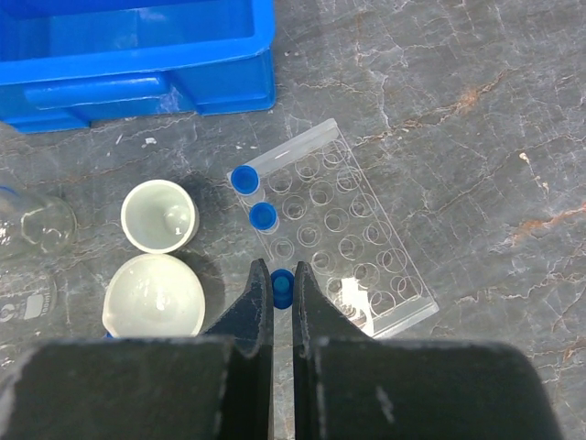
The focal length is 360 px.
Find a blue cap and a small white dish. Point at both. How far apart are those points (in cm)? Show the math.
Blue cap: pixel (244, 181), depth ≈ 16.8 cm
Small white dish: pixel (156, 300), depth ≈ 23.2 cm
Difference across the image ≈ 9.7 cm
Depth difference = 23.2 − 16.8 = 6.4 cm
Straight-line distance = √(difference across the image² + depth difference²) = √(9.7² + 6.4²) = 11.6 cm
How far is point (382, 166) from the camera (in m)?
0.252
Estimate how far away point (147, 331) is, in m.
0.229
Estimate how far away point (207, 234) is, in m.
0.251
